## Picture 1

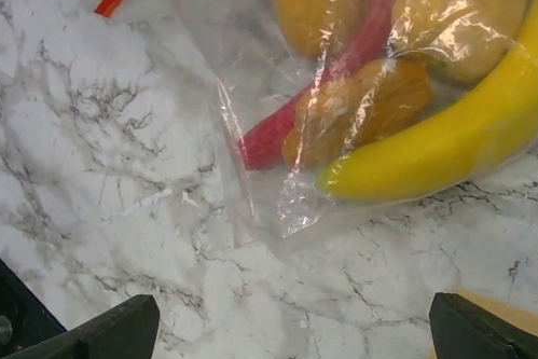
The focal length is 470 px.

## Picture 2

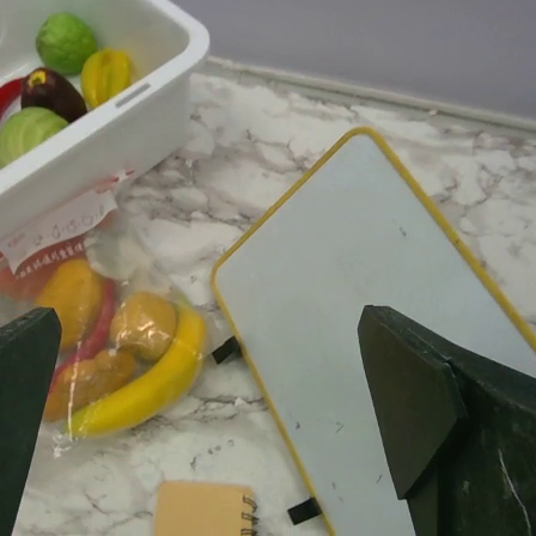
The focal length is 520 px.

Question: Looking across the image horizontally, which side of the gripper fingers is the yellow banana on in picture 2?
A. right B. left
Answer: B

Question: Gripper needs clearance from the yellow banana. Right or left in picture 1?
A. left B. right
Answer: A

